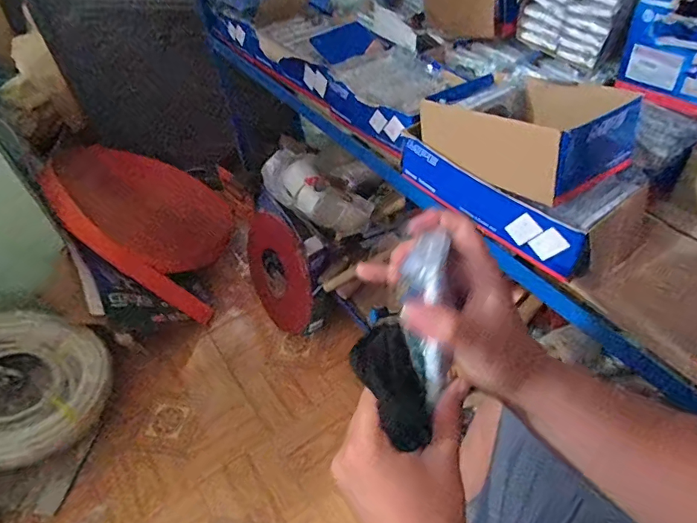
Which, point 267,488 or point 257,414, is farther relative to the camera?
point 257,414

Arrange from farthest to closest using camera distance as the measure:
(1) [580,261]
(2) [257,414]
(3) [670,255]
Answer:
(2) [257,414]
(3) [670,255]
(1) [580,261]

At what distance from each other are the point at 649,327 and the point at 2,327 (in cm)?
141.3

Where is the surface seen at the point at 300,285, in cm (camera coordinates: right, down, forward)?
(-13.7, 6.8, 131.7)

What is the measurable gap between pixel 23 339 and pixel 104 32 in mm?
986

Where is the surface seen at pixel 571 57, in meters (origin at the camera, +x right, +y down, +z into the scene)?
(0.366, -0.335, 0.748)

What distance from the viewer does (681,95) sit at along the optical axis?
62.2cm

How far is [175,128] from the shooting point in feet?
5.532

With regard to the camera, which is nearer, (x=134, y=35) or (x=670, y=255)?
(x=670, y=255)

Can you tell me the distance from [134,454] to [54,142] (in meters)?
1.205

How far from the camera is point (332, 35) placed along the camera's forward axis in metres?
0.834

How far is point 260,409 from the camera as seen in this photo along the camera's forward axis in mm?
1245

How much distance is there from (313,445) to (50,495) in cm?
65.4

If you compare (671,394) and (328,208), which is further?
(328,208)

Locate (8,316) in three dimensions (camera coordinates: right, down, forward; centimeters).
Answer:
(-87.7, 14.1, 121.0)

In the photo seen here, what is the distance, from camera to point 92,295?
1.228 meters

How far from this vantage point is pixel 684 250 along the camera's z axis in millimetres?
604

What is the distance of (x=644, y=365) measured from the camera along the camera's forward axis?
489 mm

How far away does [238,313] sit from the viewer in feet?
4.803

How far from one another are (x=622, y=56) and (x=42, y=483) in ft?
5.020

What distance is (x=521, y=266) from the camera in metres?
0.572

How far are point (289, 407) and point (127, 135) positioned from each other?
4.169 feet

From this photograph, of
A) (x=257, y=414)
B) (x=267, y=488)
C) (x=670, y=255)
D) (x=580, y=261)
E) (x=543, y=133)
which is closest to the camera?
(x=543, y=133)
